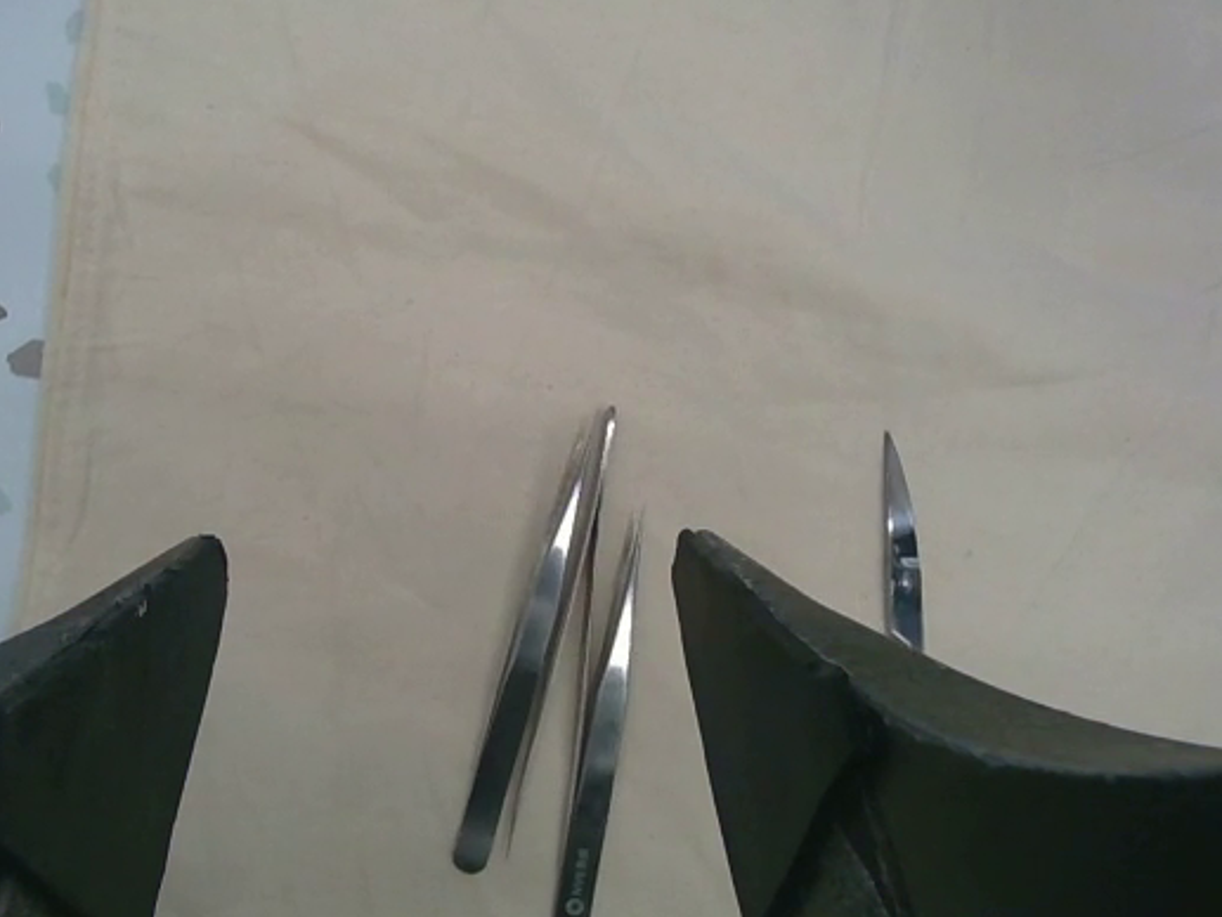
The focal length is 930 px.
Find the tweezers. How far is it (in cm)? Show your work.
Location: (537, 634)
Endpoints: (467, 870), (606, 408)
Apparent span = √((606 − 467)² + (870 − 408)²) = 482 px
Actual span ≈ 13.7 cm
Distance = focal length × actual span ÷ apparent span = 930 × 13.7 ÷ 482 = 26.4 cm
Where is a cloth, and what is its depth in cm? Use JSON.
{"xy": [788, 147], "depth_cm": 30.2}
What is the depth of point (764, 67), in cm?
30.6
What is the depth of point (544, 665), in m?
0.26
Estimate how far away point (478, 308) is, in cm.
28.2
